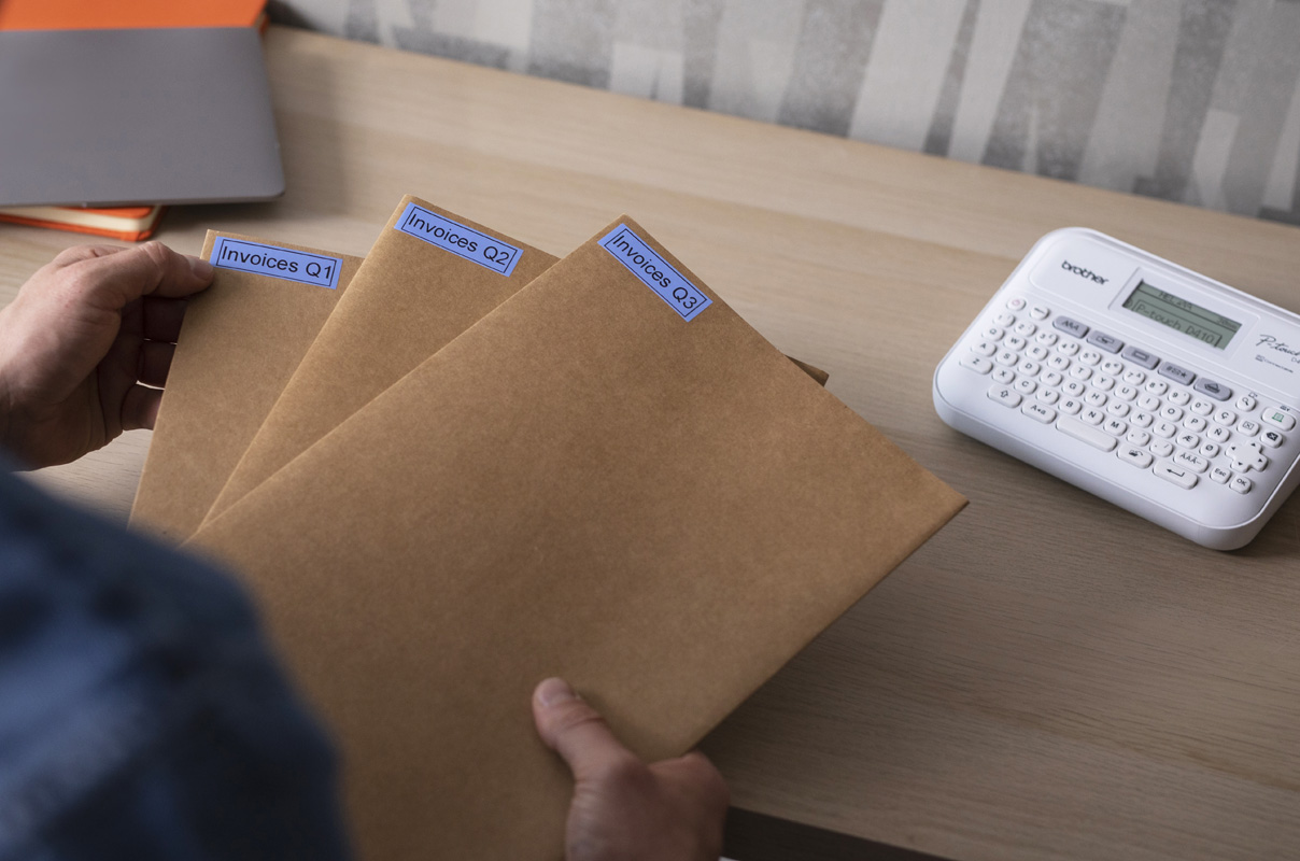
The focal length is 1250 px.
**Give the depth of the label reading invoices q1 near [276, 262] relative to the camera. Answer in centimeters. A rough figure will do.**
66 cm

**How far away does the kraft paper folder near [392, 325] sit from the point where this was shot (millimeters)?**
615 mm

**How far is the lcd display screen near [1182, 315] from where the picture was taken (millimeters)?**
699 mm

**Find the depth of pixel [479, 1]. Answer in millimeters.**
878 mm

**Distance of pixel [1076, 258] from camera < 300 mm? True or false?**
false

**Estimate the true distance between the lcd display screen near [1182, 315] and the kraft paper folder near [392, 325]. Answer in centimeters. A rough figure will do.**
43 cm

